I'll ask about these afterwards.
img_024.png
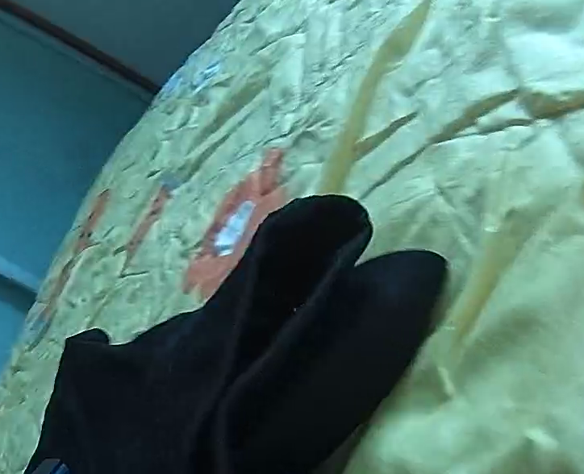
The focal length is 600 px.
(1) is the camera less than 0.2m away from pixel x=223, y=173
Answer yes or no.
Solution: no
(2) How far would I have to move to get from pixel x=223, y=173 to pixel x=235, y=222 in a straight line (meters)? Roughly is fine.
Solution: about 0.09m
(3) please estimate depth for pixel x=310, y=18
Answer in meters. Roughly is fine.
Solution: about 0.44m
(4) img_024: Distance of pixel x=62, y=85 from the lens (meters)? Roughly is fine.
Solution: about 1.60m
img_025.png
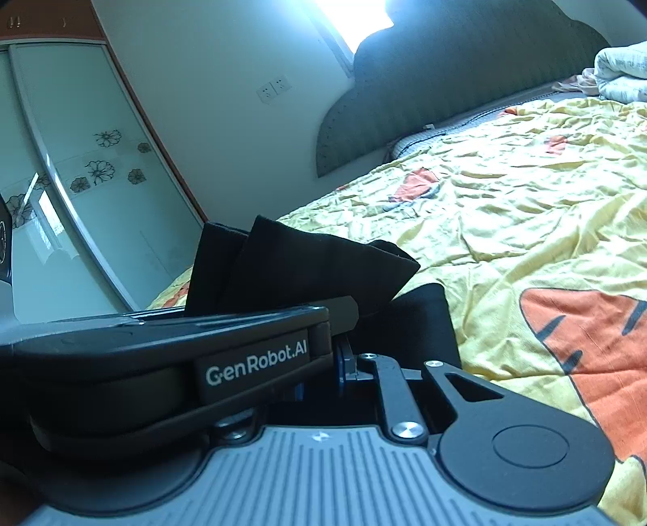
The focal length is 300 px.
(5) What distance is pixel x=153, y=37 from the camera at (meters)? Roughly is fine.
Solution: about 1.23m
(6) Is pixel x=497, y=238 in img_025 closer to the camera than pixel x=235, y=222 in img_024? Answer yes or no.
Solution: yes
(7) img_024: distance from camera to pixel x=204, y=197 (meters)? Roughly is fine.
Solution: about 0.43m
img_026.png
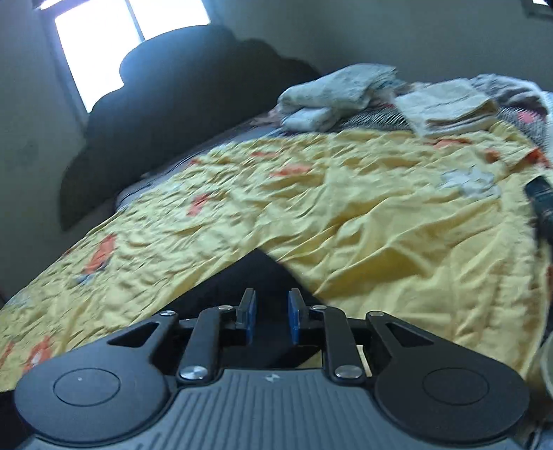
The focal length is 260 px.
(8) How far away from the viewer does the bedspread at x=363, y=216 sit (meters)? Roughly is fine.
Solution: about 0.25m
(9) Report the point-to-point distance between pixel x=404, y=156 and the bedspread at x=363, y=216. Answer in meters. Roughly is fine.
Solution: about 0.20m
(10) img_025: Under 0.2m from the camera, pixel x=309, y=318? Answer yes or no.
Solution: yes
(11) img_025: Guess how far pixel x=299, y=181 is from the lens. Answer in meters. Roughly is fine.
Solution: about 1.57m
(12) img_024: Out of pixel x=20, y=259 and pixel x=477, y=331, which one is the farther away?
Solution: pixel x=20, y=259
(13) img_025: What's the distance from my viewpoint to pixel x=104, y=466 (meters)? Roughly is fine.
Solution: about 0.04m
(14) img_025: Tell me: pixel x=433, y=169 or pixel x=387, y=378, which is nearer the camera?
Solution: pixel x=387, y=378
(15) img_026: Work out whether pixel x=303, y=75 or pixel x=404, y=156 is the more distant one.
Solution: pixel x=303, y=75
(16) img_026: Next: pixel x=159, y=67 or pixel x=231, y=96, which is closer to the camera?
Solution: pixel x=159, y=67
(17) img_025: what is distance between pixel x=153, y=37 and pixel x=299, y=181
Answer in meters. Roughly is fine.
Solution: about 1.37m
